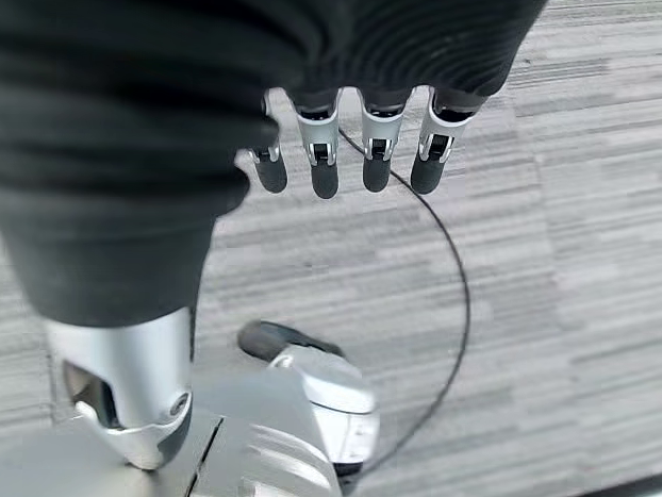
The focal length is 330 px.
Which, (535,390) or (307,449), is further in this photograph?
(535,390)

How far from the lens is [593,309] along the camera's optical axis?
0.628 m

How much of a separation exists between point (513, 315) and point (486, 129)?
0.345m

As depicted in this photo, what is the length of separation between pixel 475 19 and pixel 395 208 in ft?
1.838

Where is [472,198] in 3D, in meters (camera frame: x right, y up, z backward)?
(0.257, 0.091, -0.634)

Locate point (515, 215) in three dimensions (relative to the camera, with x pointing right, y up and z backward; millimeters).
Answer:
(336, 59, -635)

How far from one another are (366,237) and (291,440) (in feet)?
1.518

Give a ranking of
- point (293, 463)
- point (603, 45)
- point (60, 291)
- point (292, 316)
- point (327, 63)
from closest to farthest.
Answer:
point (60, 291)
point (327, 63)
point (293, 463)
point (292, 316)
point (603, 45)

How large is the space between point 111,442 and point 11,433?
0.768m

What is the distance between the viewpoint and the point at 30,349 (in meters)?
0.570

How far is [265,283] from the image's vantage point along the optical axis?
59.9 centimetres

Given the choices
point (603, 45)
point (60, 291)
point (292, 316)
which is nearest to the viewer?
point (60, 291)

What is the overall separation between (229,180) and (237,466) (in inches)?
5.23

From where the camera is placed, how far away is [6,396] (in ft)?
1.839

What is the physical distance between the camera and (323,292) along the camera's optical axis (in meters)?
0.601

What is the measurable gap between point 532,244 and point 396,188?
0.873 feet

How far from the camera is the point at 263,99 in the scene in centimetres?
6.5

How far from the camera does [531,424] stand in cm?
60.3

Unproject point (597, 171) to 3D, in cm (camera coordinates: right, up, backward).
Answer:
(49.1, 14.0, -65.3)

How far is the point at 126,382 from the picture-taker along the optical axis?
0.065m

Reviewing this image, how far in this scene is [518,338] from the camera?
2.015 feet

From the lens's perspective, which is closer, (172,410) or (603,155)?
(172,410)
